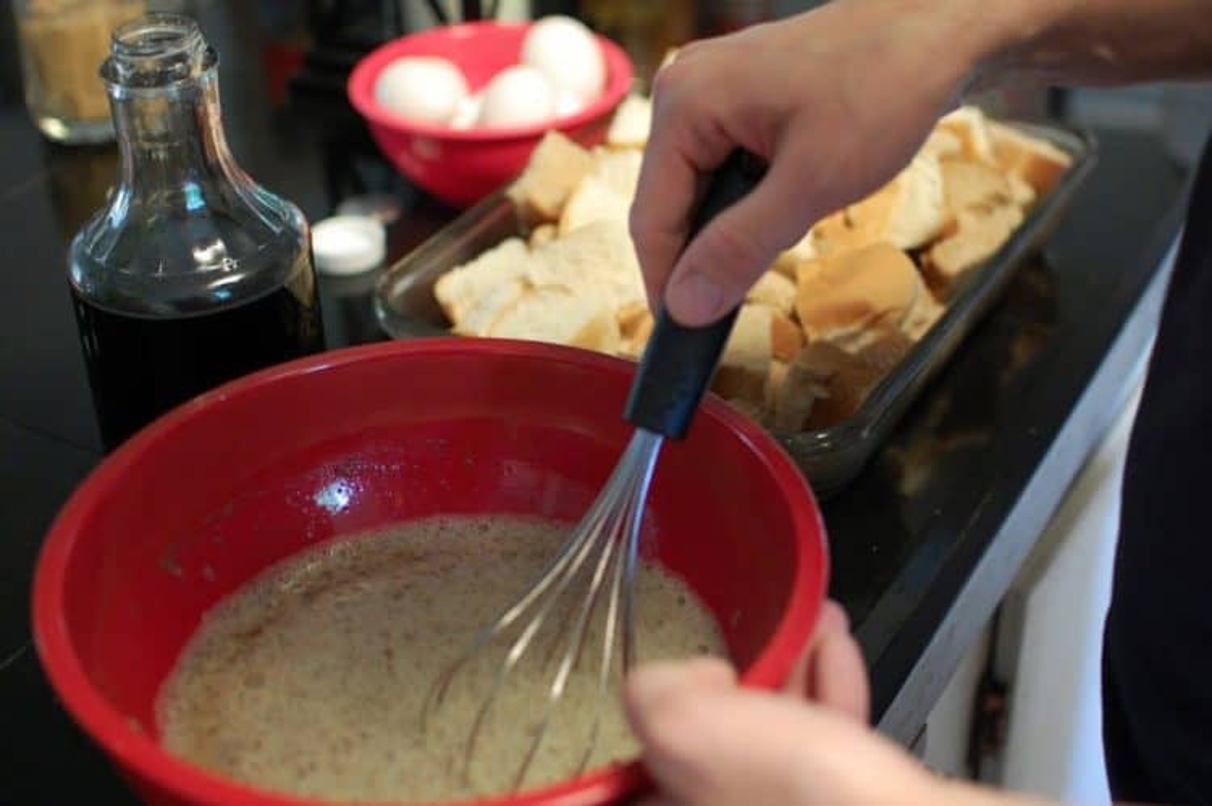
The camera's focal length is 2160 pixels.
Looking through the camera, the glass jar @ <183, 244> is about eighty-eight centimetres away.
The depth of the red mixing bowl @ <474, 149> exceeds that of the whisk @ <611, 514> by twenty-nine centimetres.
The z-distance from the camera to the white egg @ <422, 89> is one hundred fifteen centimetres.
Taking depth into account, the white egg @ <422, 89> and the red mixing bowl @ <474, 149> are five centimetres apart.
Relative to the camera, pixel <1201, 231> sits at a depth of eighty-six centimetres.
